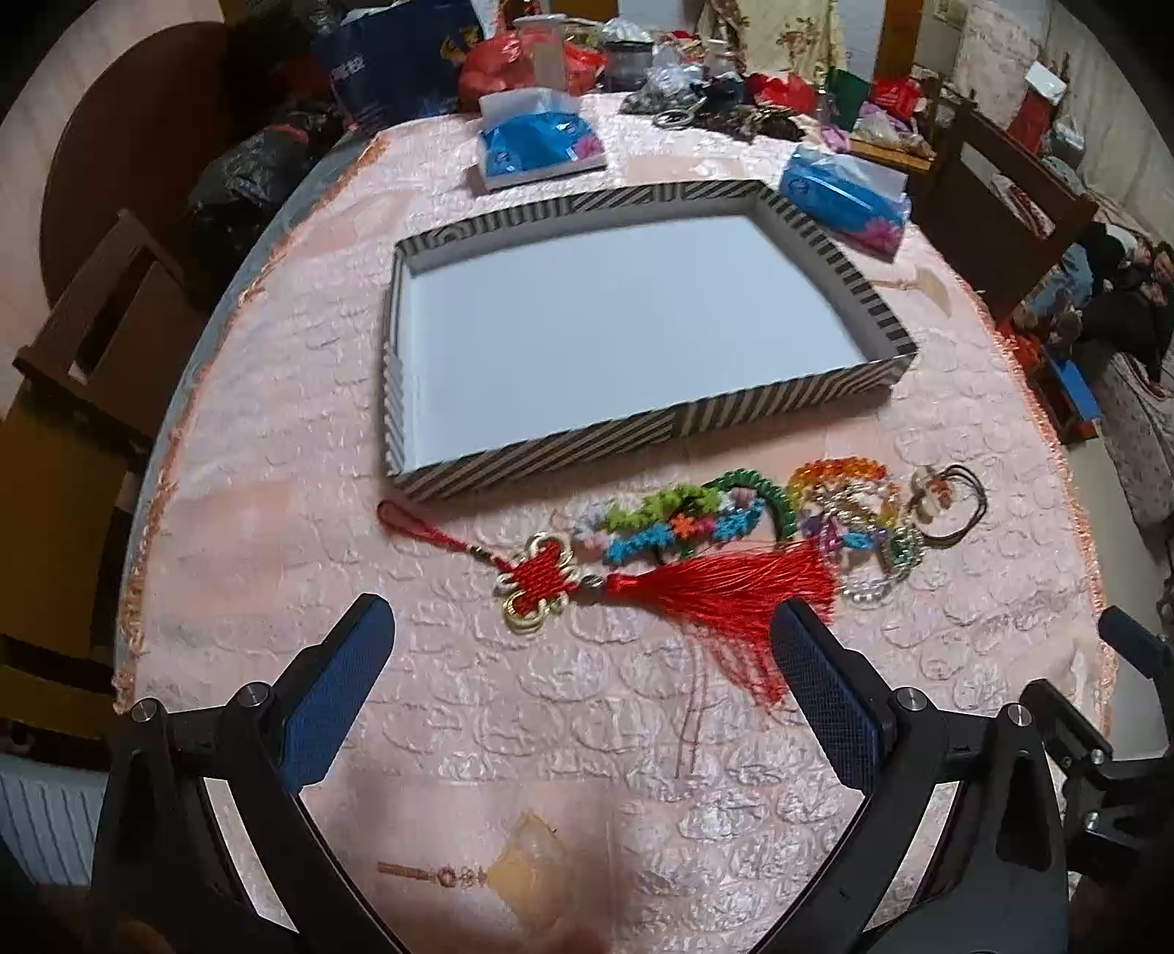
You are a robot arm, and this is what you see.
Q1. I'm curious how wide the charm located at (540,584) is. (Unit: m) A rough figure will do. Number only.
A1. 0.05

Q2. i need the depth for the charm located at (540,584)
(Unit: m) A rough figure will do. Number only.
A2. 0.21

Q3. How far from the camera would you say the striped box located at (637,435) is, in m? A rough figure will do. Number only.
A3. 0.23

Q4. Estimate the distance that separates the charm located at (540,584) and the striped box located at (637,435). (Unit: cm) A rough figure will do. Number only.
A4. 9

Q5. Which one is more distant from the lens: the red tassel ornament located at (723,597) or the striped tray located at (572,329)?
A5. striped tray

